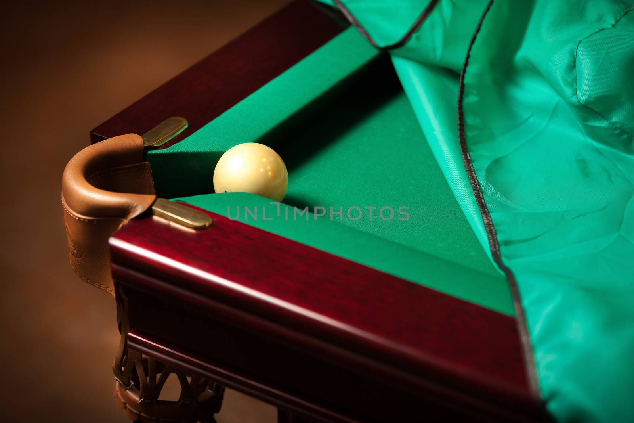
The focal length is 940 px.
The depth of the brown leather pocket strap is 804 mm.
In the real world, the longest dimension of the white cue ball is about 69 mm.
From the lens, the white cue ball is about 866 mm away.
